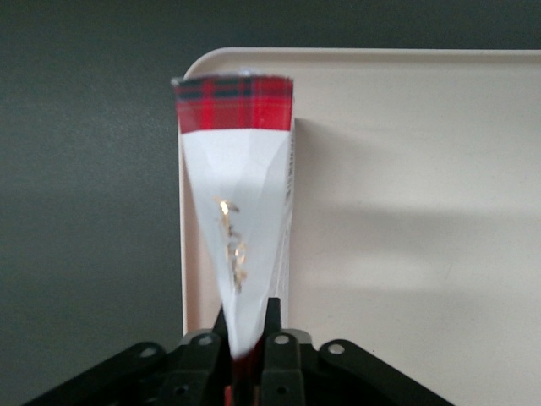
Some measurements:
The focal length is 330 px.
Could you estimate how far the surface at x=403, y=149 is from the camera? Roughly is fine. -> Roughly 221 millimetres
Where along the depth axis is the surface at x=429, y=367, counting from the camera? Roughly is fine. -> Roughly 236 millimetres
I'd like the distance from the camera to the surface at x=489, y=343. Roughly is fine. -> Roughly 234 millimetres
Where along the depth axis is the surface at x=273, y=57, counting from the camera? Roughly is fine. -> Roughly 213 millimetres
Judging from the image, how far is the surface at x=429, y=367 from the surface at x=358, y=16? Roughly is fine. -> Roughly 249 millimetres
